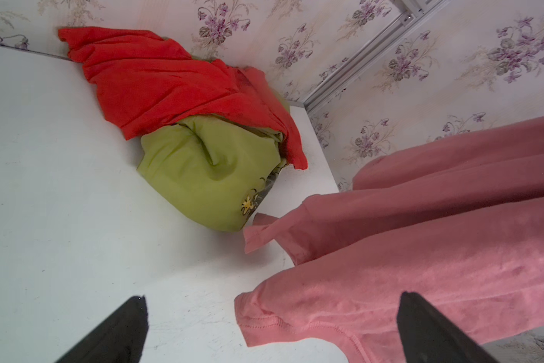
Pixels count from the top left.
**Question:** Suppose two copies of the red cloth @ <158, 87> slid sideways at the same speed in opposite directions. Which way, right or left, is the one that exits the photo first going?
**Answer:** Left.

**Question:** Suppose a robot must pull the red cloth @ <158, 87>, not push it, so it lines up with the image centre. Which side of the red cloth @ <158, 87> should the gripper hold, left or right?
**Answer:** Right.

